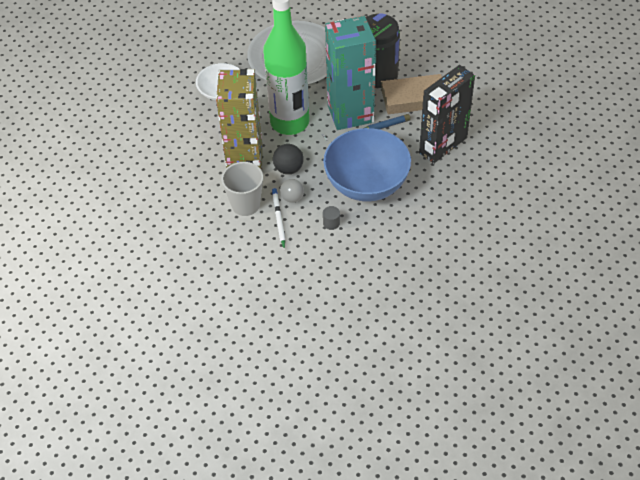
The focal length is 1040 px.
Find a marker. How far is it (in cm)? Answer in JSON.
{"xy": [390, 122], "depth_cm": 197.4}
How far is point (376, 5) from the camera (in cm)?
219.3
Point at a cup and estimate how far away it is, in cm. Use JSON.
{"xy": [243, 187], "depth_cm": 187.7}
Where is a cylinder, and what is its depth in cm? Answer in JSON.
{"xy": [331, 217], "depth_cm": 181.7}
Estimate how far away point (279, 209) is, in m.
1.86
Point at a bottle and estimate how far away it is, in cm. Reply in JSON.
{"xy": [286, 73], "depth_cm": 184.9}
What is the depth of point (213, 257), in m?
1.81
